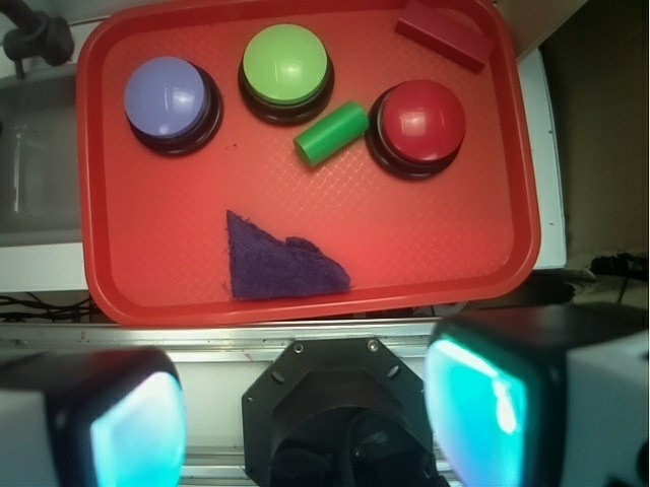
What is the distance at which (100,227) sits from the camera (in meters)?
0.290

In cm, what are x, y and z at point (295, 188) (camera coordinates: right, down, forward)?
(-1.2, -5.5, 30.5)

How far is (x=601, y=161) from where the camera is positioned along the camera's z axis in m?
0.282

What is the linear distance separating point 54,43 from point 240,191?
229mm

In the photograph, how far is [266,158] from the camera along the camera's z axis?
0.305 meters

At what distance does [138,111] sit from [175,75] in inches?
1.71

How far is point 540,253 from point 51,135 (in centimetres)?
48.5

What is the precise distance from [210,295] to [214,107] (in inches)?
6.63

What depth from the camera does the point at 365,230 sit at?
30.5cm

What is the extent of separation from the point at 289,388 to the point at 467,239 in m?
0.207

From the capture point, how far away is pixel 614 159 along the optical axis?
0.270 m

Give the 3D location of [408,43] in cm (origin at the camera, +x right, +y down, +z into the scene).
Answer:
(9.8, -20.1, 31.6)

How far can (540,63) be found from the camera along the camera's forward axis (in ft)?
1.073

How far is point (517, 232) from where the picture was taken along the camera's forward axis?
0.309m

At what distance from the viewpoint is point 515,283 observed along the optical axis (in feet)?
0.964

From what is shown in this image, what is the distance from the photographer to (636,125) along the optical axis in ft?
0.809

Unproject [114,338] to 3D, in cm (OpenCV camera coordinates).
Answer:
(-17.2, 8.0, 28.9)

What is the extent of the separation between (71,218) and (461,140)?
35.4 cm
